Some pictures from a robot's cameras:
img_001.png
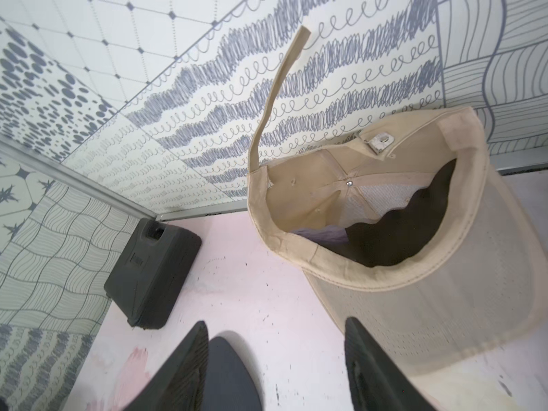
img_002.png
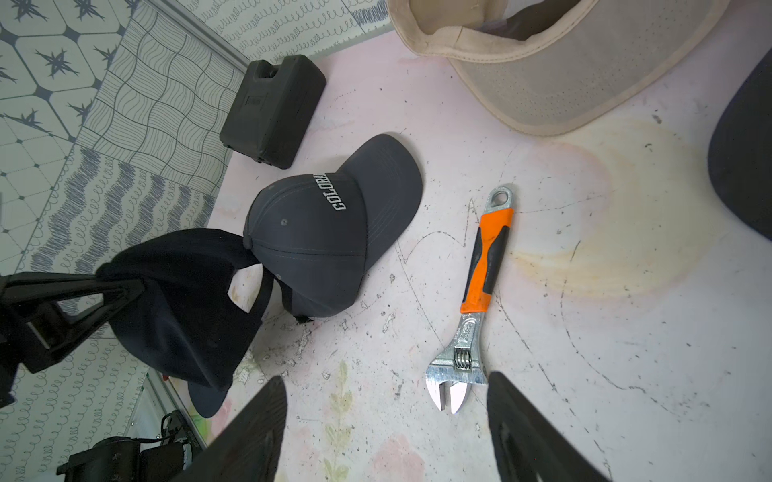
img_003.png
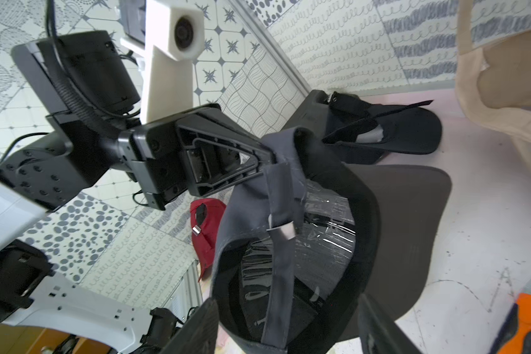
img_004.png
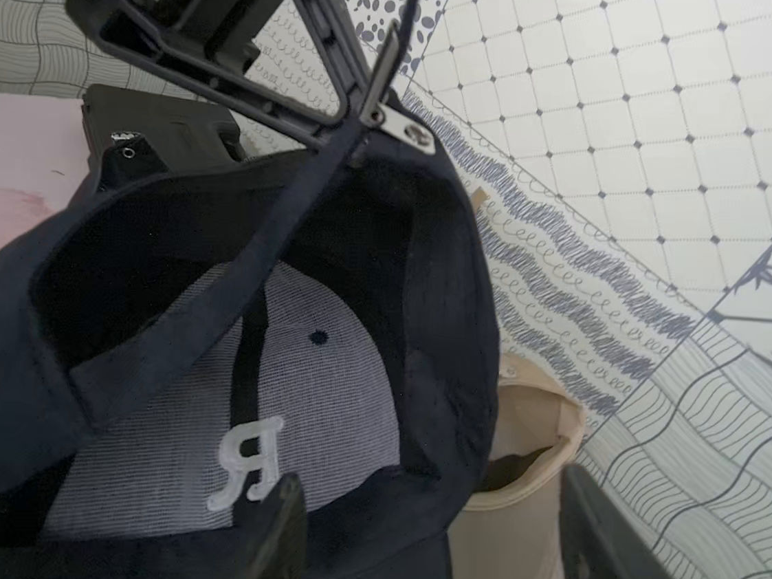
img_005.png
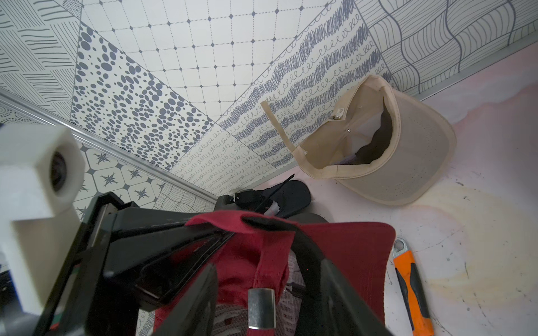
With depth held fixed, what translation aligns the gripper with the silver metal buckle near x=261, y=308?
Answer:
Left 0.2 inches, then down 1.7 inches
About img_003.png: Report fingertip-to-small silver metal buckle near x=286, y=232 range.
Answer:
Approx. 2.5 inches
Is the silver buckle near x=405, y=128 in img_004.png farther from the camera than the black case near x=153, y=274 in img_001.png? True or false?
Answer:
False
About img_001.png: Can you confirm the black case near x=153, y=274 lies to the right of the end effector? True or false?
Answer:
False
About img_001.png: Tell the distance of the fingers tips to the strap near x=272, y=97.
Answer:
Approx. 9.0 inches
